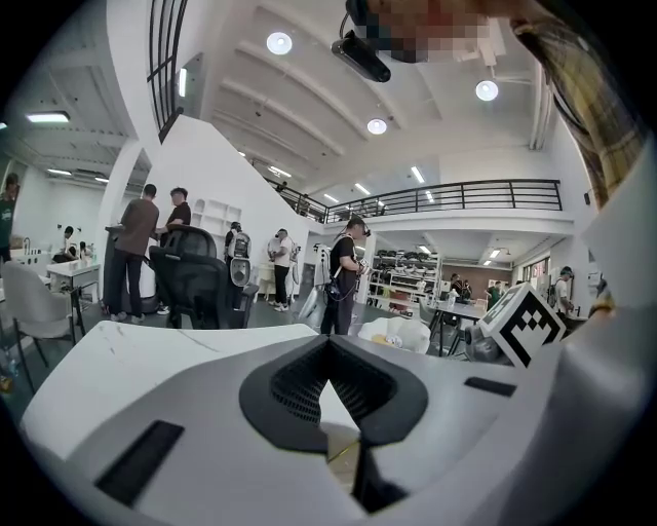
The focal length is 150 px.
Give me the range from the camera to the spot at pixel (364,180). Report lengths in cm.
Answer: 623.2 centimetres
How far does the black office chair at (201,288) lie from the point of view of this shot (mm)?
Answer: 666 millimetres
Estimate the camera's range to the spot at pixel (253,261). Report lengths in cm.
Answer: 314.0 centimetres
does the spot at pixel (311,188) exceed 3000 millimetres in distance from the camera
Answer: yes
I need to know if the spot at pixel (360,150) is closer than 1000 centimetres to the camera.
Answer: yes
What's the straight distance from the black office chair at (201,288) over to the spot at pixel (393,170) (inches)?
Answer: 261.3 inches
